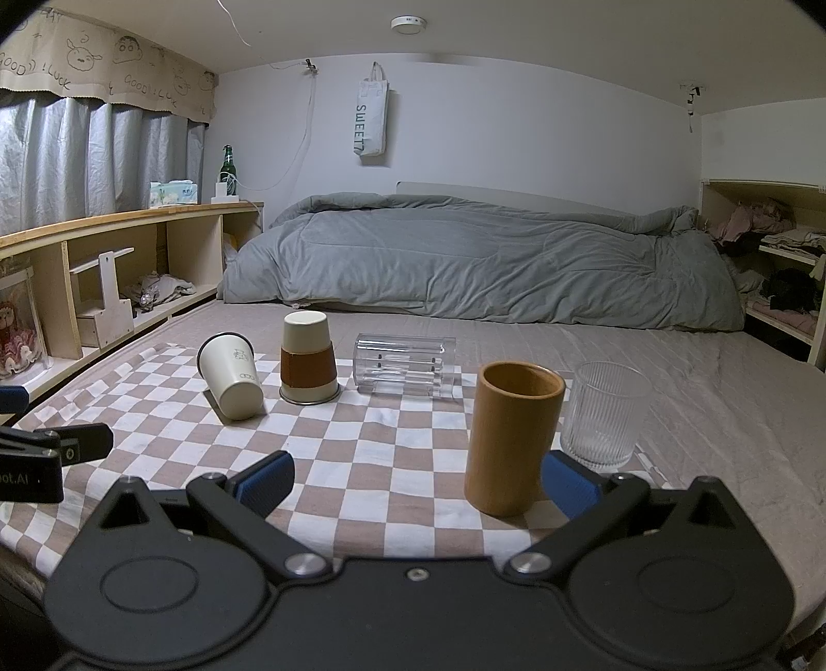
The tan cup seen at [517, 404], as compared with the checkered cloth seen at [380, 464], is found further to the right in the image.
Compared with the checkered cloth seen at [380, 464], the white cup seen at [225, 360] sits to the left in the photo.
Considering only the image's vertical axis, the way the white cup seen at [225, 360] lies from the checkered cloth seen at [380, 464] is up.
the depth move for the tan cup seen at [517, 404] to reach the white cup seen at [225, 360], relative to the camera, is farther
